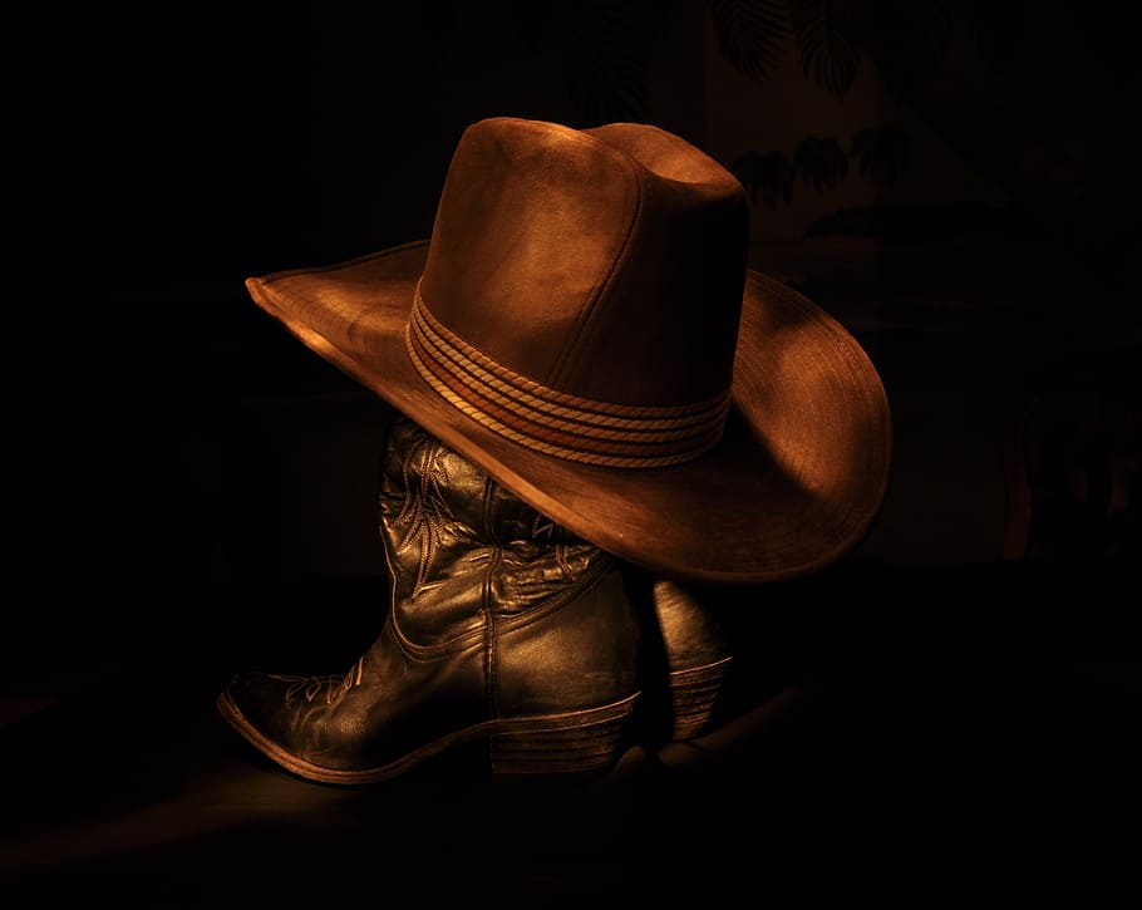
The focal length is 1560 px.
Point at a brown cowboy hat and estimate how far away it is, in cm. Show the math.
Location: (613, 354)
Opposite edges: (251, 279), (879, 500)
Size in pixels = √((879 − 251)² + (500 − 279)²) = 666 px
Physical size ≈ 39.9 cm
Depth = focal length × physical size / size in pixels = 1560 × 39.9 / 666 = 93.5 cm
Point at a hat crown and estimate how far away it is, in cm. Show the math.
Location: (591, 259)
Opposite edges: (441, 196), (737, 324)
Size in pixels = √((737 − 441)² + (324 − 196)²) = 322 px
Physical size ≈ 19.0 cm
Depth = focal length × physical size / size in pixels = 1560 × 19.0 / 322 = 92.0 cm
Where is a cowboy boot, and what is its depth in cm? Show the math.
Location: (462, 643)
Opposite edges: (255, 744), (620, 564)
Size in pixels = √((620 − 255)² + (744 − 564)²) = 407 px
Physical size ≈ 25.7 cm
Depth = focal length × physical size / size in pixels = 1560 × 25.7 / 407 = 98.5 cm
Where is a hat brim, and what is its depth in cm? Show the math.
Location: (668, 512)
Opposite edges: (256, 301), (884, 492)
Size in pixels = √((884 − 256)² + (492 − 301)²) = 656 px
Physical size ≈ 41.9 cm
Depth = focal length × physical size / size in pixels = 1560 × 41.9 / 656 = 99.6 cm
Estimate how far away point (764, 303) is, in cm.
114.0
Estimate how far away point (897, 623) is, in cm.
126.2
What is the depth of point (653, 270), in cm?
91.7
